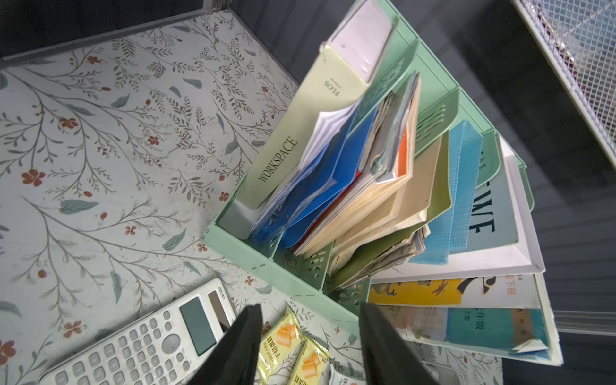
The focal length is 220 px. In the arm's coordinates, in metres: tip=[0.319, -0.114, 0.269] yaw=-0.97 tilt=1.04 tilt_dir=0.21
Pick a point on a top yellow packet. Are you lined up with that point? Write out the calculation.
Top yellow packet: pixel (283, 337)
Going straight down, the gripper lands at: (203, 308)
Gap right in the picture ≈ 0.115 m
Gap up in the picture ≈ -0.037 m
Picture right, in the arm's axes = (cos(yaw), sin(yaw)) = (cos(-0.97), sin(-0.97)) = (0.565, -0.825)
Picture up, in the arm's axes = (-sin(yaw), cos(yaw)) = (0.825, 0.565)
Move = gap right × picture right + gap up × picture up = 0.115 × (0.565, -0.825) + (-0.037) × (0.825, 0.565) = (0.034, -0.116) m
New position = tip + move = (0.319, -0.114) + (0.034, -0.116) = (0.353, -0.230) m
Length of the move = √(0.034² + (-0.116)²) = 0.121 m
Lined up (within 0.02 m)? 0.121 ≥ 0.02, so no
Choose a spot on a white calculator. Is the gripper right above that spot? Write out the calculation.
White calculator: pixel (155, 352)
Going straight down, the gripper lands at: (203, 308)
Gap right in the picture ≈ -0.043 m
Gap up in the picture ≈ -0.041 m
Picture right, in the arm's axes = (cos(yaw), sin(yaw)) = (cos(-0.97), sin(-0.97)) = (0.565, -0.825)
Picture up, in the arm's axes = (-sin(yaw), cos(yaw)) = (0.825, 0.565)
Move = gap right × picture right + gap up × picture up = -0.043 × (0.565, -0.825) + (-0.041) × (0.825, 0.565) = (-0.058, 0.012) m
New position = tip + move = (0.319, -0.114) + (-0.058, 0.012) = (0.261, -0.102) m
Length of the move = √((-0.058)² + 0.012²) = 0.059 m
Lined up (within 0.02 m)? 0.059 ≥ 0.02, so no
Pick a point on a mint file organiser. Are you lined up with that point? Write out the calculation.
Mint file organiser: pixel (443, 102)
Going straight down, the gripper lands at: (203, 308)
Gap right in the picture ≈ 0.211 m
Gap up in the picture ≈ 0.231 m
Picture right, in the arm's axes = (cos(yaw), sin(yaw)) = (cos(-0.97), sin(-0.97)) = (0.565, -0.825)
Picture up, in the arm's axes = (-sin(yaw), cos(yaw)) = (0.825, 0.565)
Move = gap right × picture right + gap up × picture up = 0.211 × (0.565, -0.825) + 0.231 × (0.825, 0.565) = (0.310, -0.044) m
New position = tip + move = (0.319, -0.114) + (0.310, -0.044) = (0.629, -0.158) m
Length of the move = √(0.310² + (-0.044)²) = 0.313 m
Lined up (within 0.02 m)? 0.313 ≥ 0.02, so no
